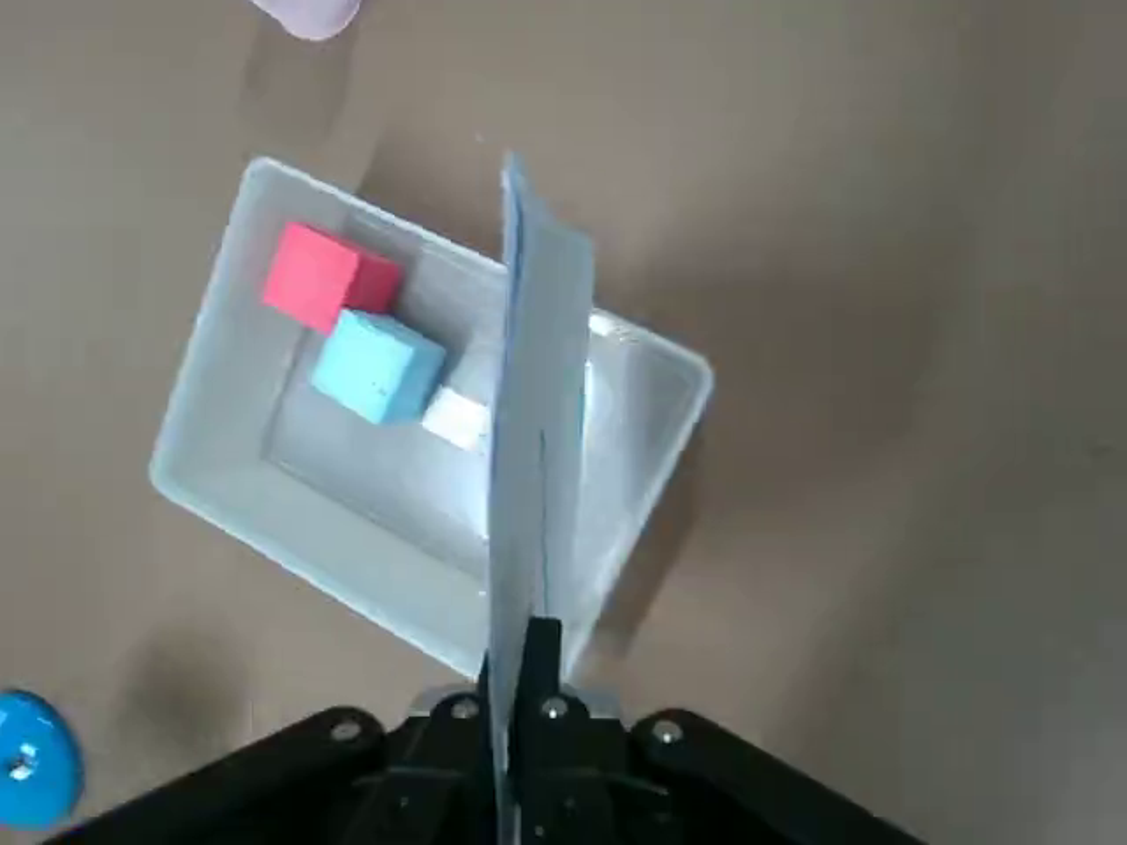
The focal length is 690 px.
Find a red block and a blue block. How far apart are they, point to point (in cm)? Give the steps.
Red block: at (323, 273), depth ~ 47.0 cm
Blue block: at (377, 365), depth ~ 46.7 cm
Difference across the image ~ 7.4 cm
Depth difference = 47.0 - 46.7 = 0.3 cm
Distance = sqrt(difference across the image**2 + depth difference**2) = sqrt(7.4**2 + 0.3**2) = 7.4 cm
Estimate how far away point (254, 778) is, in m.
0.091
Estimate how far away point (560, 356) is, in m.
0.174
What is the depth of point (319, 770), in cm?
9.5
